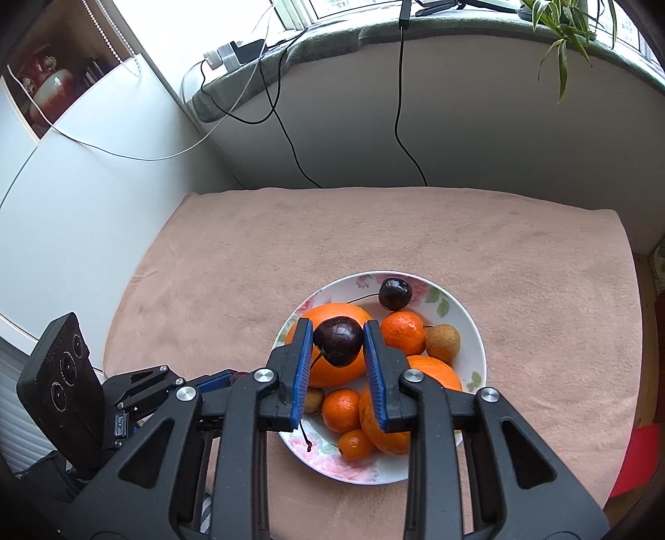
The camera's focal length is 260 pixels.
How far does the spot at (439, 177) lie from the point of view of this shot? Use a full sentence.

The distance from the camera to the spot at (439, 177) is 415 millimetres.

Is the spot at (366, 249) farther from the camera than the spot at (397, 449)? True or false?

True.

Give the range difference of the spot at (288, 165) relative to the spot at (356, 284). Use a full sentence.

The distance from the camera to the spot at (288, 165) minus the distance to the spot at (356, 284) comes out to 305 millimetres.

How far is the spot at (391, 199) located from the spot at (356, 284)? Use a full sentence.

The real-world distance between the spot at (391, 199) and the spot at (356, 284) is approximately 135 millimetres.

